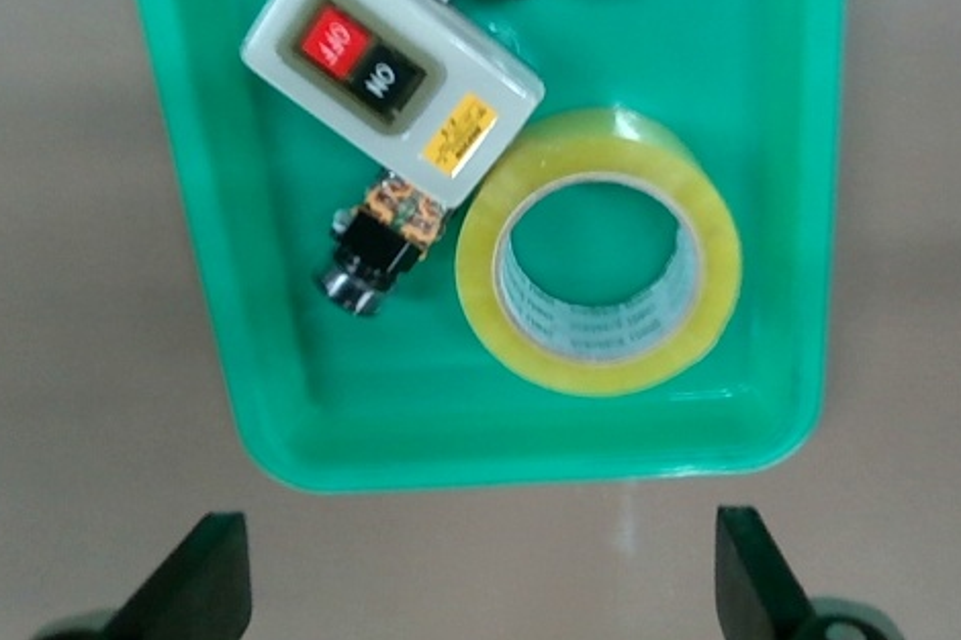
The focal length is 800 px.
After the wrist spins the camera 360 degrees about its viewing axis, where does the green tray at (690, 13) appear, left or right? right
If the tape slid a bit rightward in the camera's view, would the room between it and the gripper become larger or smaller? larger
